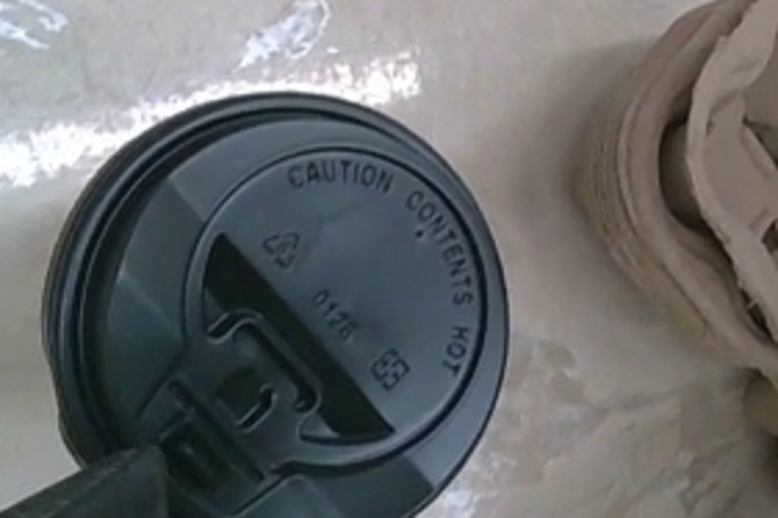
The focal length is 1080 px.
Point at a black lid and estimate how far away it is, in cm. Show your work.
Position in the image: (275, 295)
Edge pixels: (98, 178), (459, 467)
Span in the image = √((459 − 98)² + (467 − 178)²) = 462 px
Physical span ≈ 8.5 cm
Depth = focal length × physical span ÷ span in the image = 1080 × 8.5 ÷ 462 = 19.9 cm
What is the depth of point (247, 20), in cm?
31.0
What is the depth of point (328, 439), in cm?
19.9
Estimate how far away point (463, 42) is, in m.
0.345
